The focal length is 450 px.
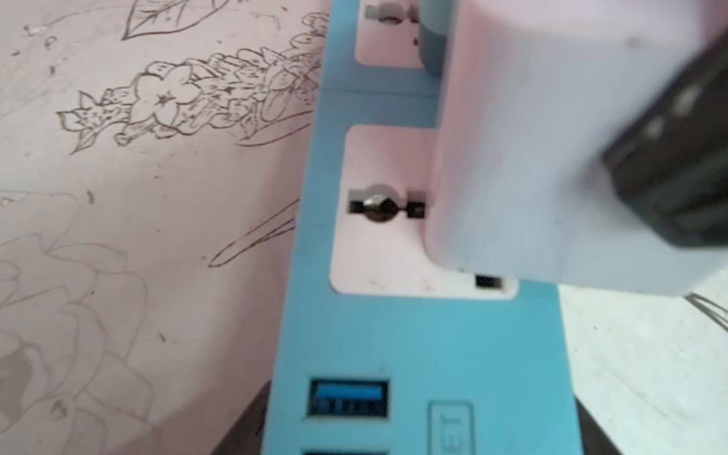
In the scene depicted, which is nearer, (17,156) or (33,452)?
(33,452)

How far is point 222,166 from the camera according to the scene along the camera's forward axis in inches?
4.97

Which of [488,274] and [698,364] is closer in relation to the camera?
[488,274]

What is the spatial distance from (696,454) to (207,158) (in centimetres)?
13.9

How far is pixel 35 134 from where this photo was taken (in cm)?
12.9

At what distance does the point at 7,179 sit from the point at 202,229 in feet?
0.16

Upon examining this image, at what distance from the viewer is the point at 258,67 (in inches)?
5.38

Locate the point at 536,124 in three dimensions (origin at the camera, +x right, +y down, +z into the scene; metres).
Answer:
(0.020, -0.011, 0.050)

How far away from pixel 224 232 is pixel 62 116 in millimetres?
56

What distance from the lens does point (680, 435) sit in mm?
106

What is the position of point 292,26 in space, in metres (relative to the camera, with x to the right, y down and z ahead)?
(-0.023, -0.061, 0.142)

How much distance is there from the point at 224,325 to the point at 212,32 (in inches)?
3.30

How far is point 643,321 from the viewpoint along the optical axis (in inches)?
4.48

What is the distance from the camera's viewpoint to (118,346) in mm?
112

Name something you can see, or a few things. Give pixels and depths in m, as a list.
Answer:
- white plug (561,93): 0.046 m

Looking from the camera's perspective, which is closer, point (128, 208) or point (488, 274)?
point (488, 274)

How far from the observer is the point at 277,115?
0.432ft

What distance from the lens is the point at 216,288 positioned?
11.6 cm
